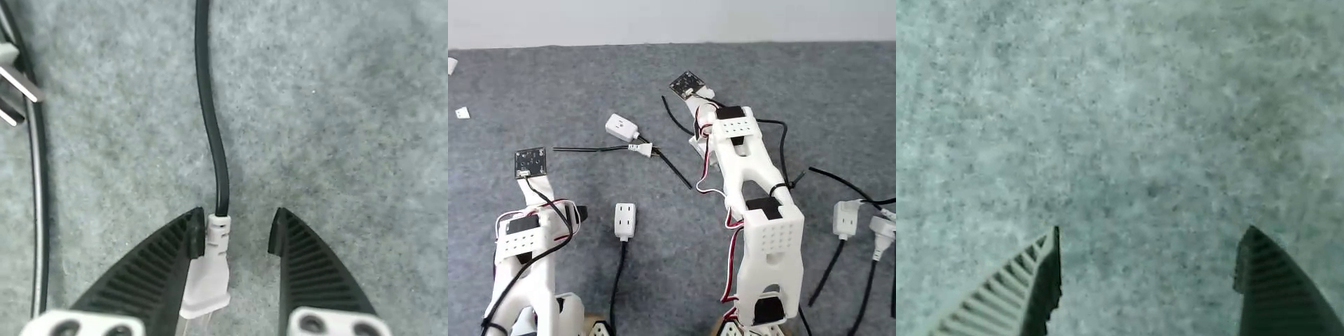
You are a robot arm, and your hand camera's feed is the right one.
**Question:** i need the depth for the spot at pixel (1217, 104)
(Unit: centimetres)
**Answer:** About 12.4 centimetres.

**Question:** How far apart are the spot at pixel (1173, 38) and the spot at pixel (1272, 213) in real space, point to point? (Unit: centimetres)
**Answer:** About 5.6 centimetres.

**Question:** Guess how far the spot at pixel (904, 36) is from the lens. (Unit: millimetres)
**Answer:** About 119 millimetres.

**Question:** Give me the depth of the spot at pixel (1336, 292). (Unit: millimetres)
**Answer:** About 134 millimetres.

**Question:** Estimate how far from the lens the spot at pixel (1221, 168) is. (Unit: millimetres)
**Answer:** About 128 millimetres.

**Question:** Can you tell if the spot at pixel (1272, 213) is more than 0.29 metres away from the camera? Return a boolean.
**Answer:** False

